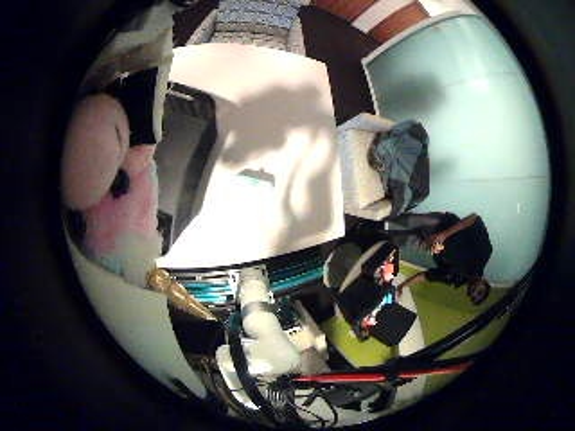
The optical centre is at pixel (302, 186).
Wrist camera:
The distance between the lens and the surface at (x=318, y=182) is 0.475m.
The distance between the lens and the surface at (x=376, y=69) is 1.744m.
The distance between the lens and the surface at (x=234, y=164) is 0.358m.
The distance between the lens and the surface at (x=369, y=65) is 1.844m.
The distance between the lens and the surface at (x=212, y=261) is 0.309m.
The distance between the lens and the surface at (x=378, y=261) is 0.914m.
